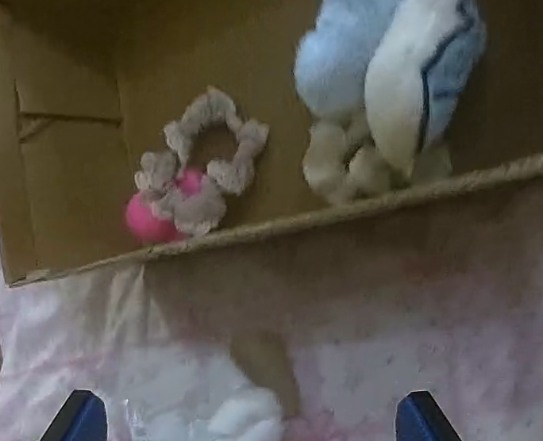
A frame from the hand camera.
**Question:** If I drew a straight line from point 149,418 to point 405,245, how long would it be? Report lengths in meters. Roughly is fine.
**Answer:** 0.17 m.

**Question:** What is the depth value of point 362,336? Report lengths in meters. Roughly is fine.
**Answer:** 0.20 m.

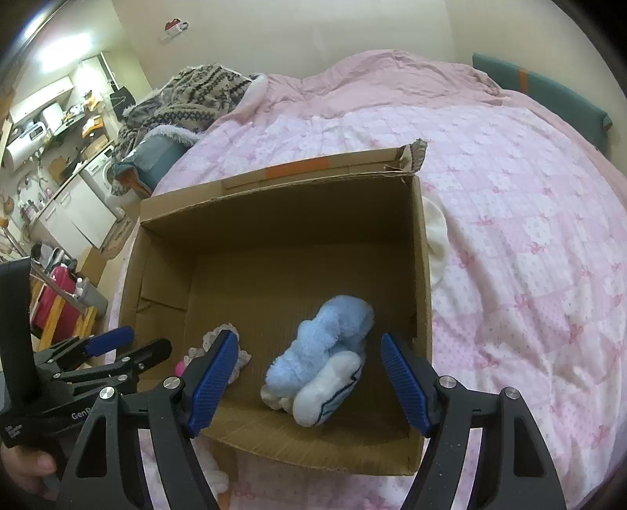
**Question:** If I drew a straight line from point 455,234 to point 108,252, how long would it be? Report lengths in meters. Roughly is fine.
**Answer:** 2.64 m.

**Question:** What is the depth value of point 253,247? Report lengths in meters. Roughly is fine.
**Answer:** 0.28 m.

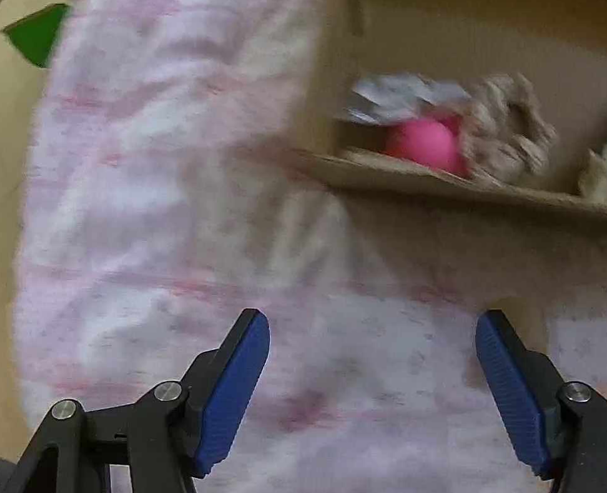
**Question:** If I drew a straight line from point 244,17 to point 200,252, how long would it be? Report lengths in meters. Roughly is fine.
**Answer:** 0.17 m.

**Question:** What is the depth value of point 148,172? Report lengths in meters. Roughly is fine.
**Answer:** 0.20 m.

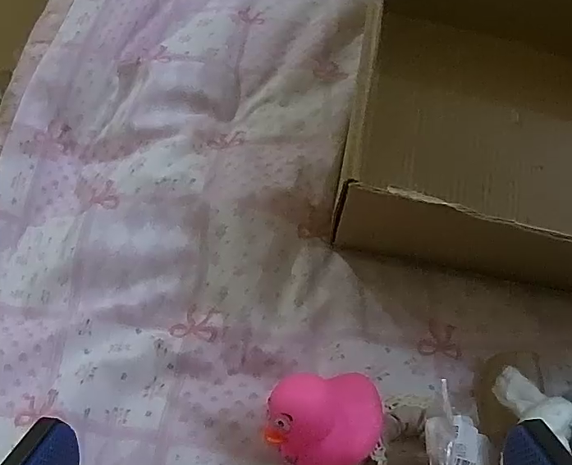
**Question:** If I drew a straight line from point 563,25 to point 322,89, how long would it be? Report lengths in meters. Roughly is fine.
**Answer:** 0.18 m.

**Question:** What is the depth value of point 28,411? Report lengths in meters. Roughly is fine.
**Answer:** 0.19 m.

